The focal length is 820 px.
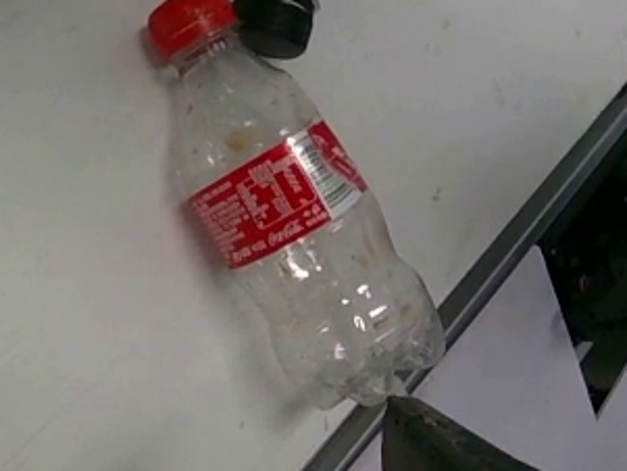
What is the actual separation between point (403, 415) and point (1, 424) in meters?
0.17

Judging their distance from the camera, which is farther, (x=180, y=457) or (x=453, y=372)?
(x=453, y=372)

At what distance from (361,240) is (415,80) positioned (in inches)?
5.73

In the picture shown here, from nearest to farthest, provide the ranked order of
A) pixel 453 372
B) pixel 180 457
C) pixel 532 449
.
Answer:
pixel 180 457 < pixel 453 372 < pixel 532 449

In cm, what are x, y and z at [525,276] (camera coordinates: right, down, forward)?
(11.1, 2.3, 45.8)

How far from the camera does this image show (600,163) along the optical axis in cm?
51.1

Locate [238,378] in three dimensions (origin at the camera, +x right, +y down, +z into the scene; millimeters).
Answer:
(-30, 57, 321)

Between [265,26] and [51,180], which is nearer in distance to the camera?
[51,180]

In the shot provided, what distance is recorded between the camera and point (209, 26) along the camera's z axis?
0.951ft

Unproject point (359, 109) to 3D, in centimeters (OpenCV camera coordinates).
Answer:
(1.9, -5.6, 38.4)

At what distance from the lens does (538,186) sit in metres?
0.48

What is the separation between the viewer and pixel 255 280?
0.966 ft

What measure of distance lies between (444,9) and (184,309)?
220 mm

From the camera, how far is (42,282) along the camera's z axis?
0.27 meters

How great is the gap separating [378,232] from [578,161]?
0.24m

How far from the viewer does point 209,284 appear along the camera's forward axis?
315 mm

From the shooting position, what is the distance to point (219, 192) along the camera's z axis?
0.934ft

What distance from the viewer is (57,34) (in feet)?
0.92

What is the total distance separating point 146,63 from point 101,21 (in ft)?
0.07

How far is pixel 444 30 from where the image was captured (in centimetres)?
43.3

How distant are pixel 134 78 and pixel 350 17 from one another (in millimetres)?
123

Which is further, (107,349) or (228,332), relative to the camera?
(228,332)

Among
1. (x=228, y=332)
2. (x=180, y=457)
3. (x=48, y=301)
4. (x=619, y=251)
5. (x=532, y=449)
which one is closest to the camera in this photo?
(x=48, y=301)
